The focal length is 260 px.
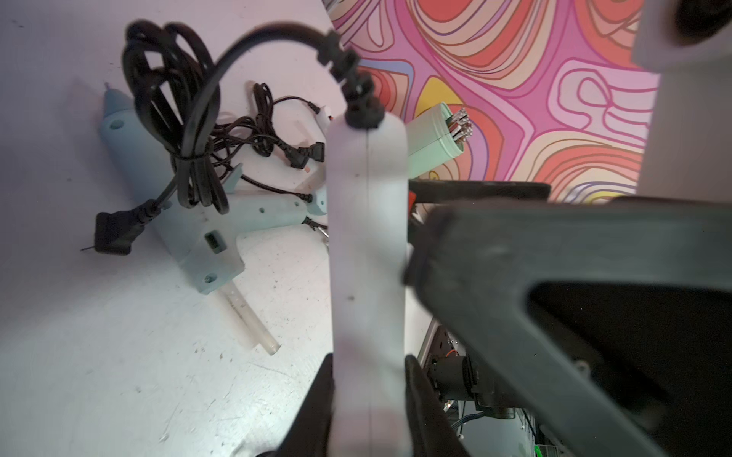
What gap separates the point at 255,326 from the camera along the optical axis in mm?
243

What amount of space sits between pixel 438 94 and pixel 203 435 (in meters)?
0.66

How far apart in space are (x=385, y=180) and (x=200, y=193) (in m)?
0.11

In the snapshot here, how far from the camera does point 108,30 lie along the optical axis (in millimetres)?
229

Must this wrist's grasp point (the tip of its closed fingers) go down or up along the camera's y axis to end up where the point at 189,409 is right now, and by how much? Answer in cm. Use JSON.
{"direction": "down", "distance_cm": 8.0}

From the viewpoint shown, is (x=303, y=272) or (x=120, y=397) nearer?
(x=120, y=397)

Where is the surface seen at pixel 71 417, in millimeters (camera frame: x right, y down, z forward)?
(-173, 106, 150)

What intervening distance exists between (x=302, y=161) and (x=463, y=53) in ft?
1.45

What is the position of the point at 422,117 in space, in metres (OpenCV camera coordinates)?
(0.110, -0.198, 0.507)

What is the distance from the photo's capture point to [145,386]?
17.7 centimetres

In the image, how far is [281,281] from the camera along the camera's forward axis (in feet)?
0.94

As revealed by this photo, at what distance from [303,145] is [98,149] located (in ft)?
0.74

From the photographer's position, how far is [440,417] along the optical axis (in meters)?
0.07

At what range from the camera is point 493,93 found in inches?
21.36

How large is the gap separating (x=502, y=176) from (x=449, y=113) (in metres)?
0.19

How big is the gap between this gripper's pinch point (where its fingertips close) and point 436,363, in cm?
40.3

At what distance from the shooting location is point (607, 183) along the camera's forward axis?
501 mm

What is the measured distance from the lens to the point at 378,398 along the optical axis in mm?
72

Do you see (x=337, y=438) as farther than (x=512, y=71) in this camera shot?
No

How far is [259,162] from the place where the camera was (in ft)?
1.03

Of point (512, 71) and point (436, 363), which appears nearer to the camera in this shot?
point (436, 363)

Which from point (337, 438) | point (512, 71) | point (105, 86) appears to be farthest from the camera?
point (512, 71)

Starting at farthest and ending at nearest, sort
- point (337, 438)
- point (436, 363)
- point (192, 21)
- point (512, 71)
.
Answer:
point (512, 71), point (436, 363), point (192, 21), point (337, 438)

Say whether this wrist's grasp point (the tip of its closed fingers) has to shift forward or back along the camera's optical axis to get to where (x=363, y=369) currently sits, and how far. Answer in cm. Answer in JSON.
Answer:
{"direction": "back", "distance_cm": 2.3}

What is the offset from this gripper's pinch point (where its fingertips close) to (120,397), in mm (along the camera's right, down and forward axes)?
(-161, 55, 71)

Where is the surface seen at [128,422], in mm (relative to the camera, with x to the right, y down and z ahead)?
(-155, 121, 166)
